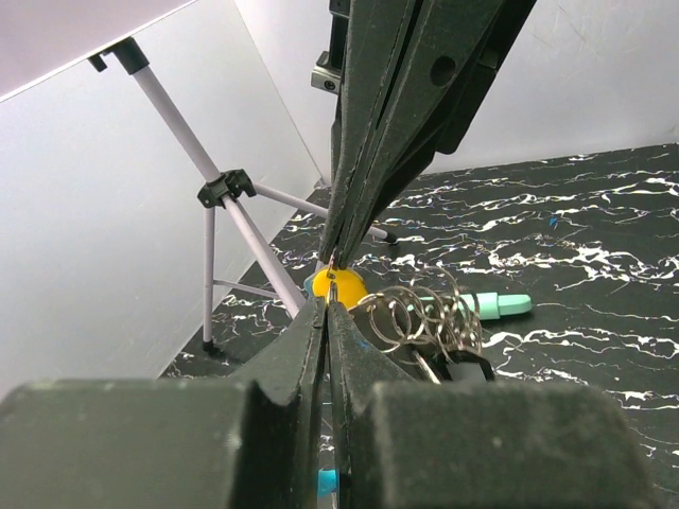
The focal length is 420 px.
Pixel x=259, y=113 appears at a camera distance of 35.3 in.
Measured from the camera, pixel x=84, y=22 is 13.7 in away.
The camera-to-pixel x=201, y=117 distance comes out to 30.8 in.
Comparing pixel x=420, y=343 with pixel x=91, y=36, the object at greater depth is pixel x=91, y=36.
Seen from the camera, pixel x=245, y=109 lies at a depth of 34.1 in.
